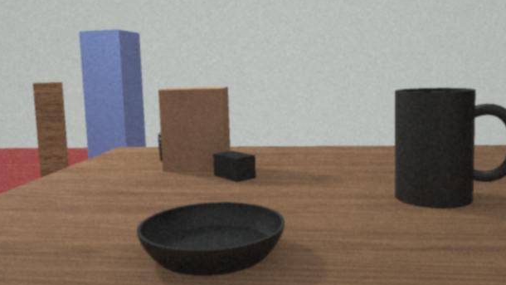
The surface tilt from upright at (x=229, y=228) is 88 deg.
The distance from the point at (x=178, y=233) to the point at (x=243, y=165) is 184 millimeters.
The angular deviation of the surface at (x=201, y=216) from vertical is 29 deg.
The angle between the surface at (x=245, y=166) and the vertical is 0 deg.
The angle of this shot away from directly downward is 81 deg.
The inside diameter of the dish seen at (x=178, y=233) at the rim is 95 millimeters.
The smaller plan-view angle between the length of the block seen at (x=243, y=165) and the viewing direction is 37 deg.
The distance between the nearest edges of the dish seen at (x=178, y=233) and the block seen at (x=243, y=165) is 148 millimeters.
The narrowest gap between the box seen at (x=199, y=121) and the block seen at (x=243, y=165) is 8 millimeters.
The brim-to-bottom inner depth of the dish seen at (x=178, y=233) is 16 millimeters.
